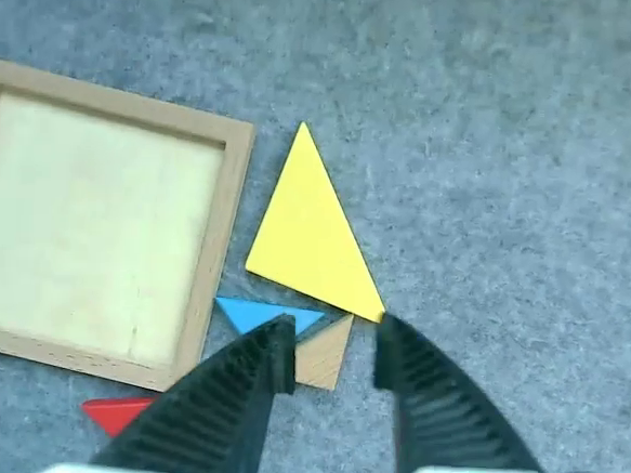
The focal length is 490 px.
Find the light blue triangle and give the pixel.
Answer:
(264,315)

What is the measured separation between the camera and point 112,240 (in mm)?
217

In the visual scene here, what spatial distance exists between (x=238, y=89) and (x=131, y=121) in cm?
4.9

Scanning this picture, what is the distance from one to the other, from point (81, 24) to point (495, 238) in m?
0.210

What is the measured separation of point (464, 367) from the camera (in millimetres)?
222

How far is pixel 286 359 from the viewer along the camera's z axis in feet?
0.387

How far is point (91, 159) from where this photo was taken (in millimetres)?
217

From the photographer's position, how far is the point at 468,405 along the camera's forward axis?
0.093m

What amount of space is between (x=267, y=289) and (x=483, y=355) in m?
0.103

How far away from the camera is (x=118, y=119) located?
0.708ft

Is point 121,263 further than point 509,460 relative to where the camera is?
Yes

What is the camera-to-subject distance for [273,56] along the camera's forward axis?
0.728 ft

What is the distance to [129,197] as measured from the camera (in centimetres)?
21.7

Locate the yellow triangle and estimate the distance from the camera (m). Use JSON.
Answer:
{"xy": [310, 237], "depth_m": 0.212}

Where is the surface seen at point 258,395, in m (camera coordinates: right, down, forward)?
(-0.012, 0.033, 0.101)

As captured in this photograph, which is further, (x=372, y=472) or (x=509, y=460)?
(x=372, y=472)

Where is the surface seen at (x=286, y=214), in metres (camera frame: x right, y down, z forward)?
(-0.013, -0.009, 0.213)
